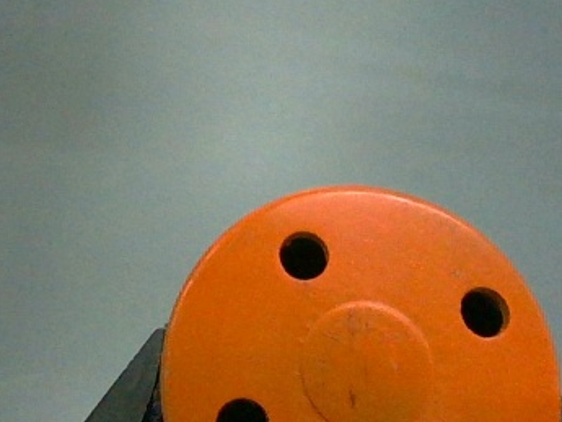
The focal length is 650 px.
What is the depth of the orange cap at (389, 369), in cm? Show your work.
Physical size ≈ 4.5 cm
Edges: (162, 369), (556, 369)
Apparent size = 556 - 162 = 394 px
Distance from the camera = focal length * physical size / apparent size = 650 * 4.5 / 394 = 7.4 cm
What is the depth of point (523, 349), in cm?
7.3
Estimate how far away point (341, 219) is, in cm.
7.6
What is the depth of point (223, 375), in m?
0.071
